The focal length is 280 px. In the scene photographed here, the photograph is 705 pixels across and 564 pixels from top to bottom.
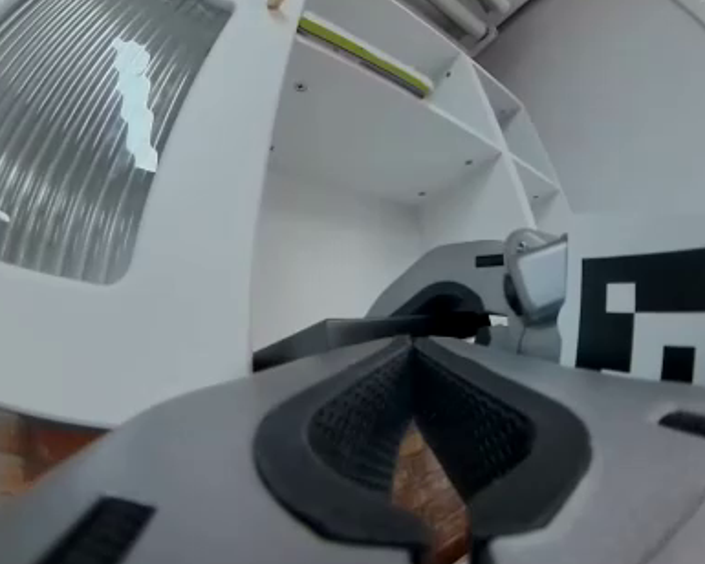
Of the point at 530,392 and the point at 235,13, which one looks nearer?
the point at 530,392

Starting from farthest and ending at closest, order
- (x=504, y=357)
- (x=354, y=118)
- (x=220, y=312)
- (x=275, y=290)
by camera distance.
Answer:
1. (x=275, y=290)
2. (x=354, y=118)
3. (x=220, y=312)
4. (x=504, y=357)

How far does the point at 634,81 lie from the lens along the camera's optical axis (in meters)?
0.497

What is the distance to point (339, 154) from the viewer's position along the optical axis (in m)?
0.416

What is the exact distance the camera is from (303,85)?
277 millimetres

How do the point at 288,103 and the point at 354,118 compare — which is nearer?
the point at 288,103

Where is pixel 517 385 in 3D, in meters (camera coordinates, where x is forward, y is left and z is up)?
(0.071, -0.045, -0.032)

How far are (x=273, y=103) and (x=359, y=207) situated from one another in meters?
0.365

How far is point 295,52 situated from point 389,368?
0.310m

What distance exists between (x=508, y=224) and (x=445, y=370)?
40.8 centimetres

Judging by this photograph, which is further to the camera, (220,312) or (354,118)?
(354,118)

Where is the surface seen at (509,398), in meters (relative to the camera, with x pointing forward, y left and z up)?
(0.067, -0.040, -0.034)

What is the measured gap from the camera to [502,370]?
0.263 feet

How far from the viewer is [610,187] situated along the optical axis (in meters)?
0.672

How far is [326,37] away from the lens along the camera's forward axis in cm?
22.6

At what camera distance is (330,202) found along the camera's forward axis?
0.497 metres

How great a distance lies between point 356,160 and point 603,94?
42.75 inches

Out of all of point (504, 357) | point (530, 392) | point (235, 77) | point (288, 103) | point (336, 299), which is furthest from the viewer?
point (336, 299)

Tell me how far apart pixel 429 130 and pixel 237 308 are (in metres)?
0.366

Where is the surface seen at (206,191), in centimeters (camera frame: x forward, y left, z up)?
(14.2, 8.1, 4.5)

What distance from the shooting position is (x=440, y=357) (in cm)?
9.8

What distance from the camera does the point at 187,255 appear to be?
0.133 metres

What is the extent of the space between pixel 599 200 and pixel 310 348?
3.641ft
